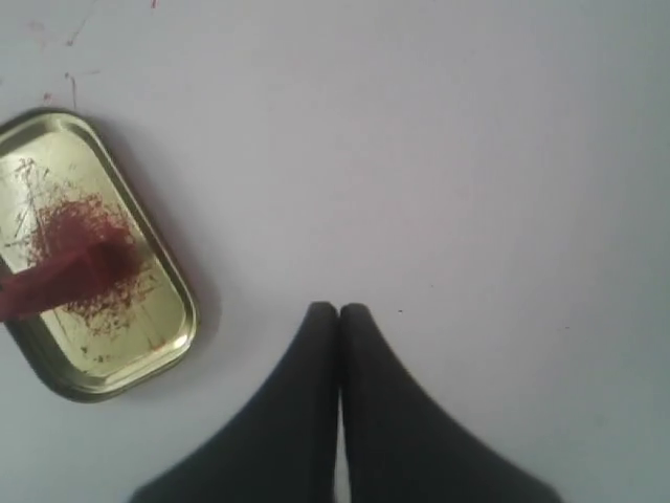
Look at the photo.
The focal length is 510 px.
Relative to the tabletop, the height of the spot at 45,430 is 0.0 centimetres.
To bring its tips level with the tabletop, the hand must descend 13.3 centimetres.
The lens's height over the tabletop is 25.2 centimetres.
